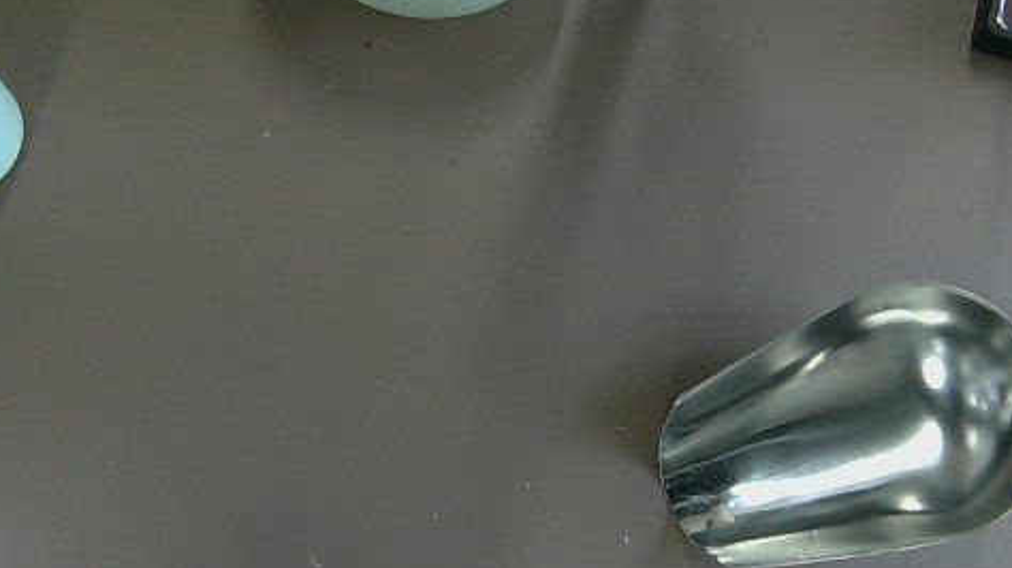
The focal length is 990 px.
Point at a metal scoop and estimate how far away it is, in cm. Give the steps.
Location: (884, 428)
Endpoints: (927, 284), (1009, 510)
Size in the image = √((1009 - 927)² + (510 - 284)²) = 240 px
Real size ≈ 9.0 cm
Distance from the camera = focal length × real size / size in the image = 990 × 9.0 / 240 = 37.1 cm
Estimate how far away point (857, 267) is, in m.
0.425
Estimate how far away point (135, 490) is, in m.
0.375
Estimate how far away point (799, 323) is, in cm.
41.7
